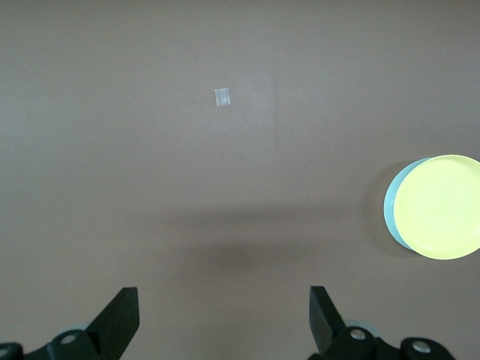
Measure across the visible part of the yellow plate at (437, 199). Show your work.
Actual size: about 18.5 cm
Edges: (436, 157), (436, 258)
Size in the image = 258 - 157 = 101 px
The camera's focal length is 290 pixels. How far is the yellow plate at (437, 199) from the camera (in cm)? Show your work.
Depth = focal length * actual size / size in the image = 290 * 18.5 / 101 = 53.1 cm
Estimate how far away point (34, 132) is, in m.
0.542
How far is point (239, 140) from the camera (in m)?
0.533
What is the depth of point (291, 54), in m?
0.509
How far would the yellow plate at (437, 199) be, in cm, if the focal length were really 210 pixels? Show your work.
Depth = focal length * actual size / size in the image = 210 * 18.5 / 101 = 38.5 cm
